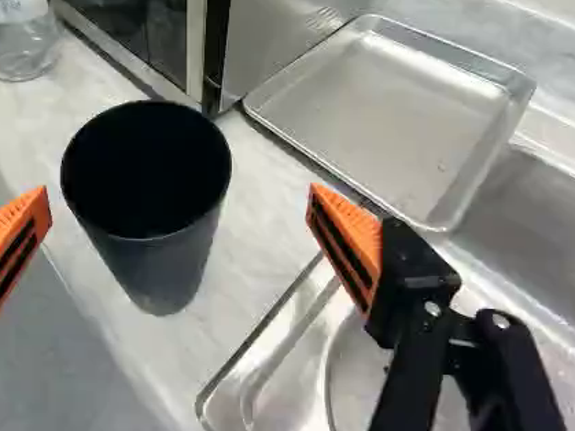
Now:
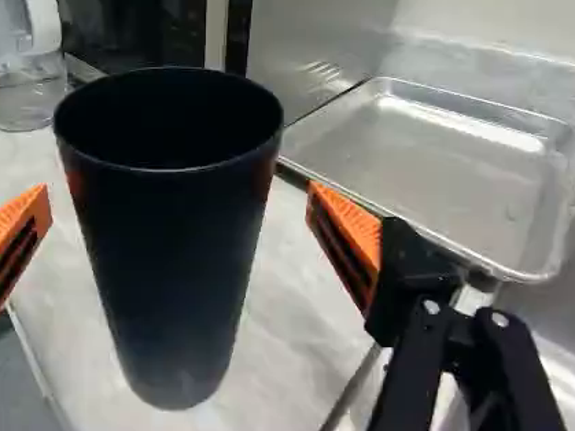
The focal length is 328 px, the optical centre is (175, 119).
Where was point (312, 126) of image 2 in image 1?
[290, 76]
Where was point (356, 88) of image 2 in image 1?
[343, 27]
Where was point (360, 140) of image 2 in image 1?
[333, 88]
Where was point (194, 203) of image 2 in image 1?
[163, 249]
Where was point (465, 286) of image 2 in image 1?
hidden
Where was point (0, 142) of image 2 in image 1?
[4, 94]
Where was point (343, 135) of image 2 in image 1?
[319, 82]
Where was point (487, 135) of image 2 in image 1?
[453, 81]
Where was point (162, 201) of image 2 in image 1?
[142, 250]
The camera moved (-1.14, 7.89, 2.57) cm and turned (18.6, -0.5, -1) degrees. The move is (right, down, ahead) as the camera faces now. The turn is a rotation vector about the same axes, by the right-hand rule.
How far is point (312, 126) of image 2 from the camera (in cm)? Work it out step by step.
Same point in image 1: (290, 76)
Lens distortion: small
Without the rotation = (290, 76) rotated by (-18.6, 0.5, 1) degrees = (294, 186)
Disparity in y = 186 − 126 = 60 px
Pixels from centre = 186 − 119 = 67 px
Depth = (focal length × move down − pixels from centre × move ahead) ÷ disparity = (328 × 7.89 − 67 × 2.57) ÷ 60 = (2587.92 − 172.19) ÷ 60 = 2415.73 ÷ 60 = 40.3 cm
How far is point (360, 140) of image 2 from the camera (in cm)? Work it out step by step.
Same point in image 1: (333, 88)
Lens distortion: small
Without the rotation = (333, 88) rotated by (-18.6, 0.5, 1) degrees = (340, 199)
Disparity in y = 199 − 140 = 59 px
Pixels from centre = 199 − 119 = 80 px
Depth = (focal length × move down − pixels from centre × move ahead) ÷ disparity = (328 × 7.89 − 80 × 2.57) ÷ 59 = (2587.92 − 205.6) ÷ 59 = 2382.32 ÷ 59 = 40.4 cm
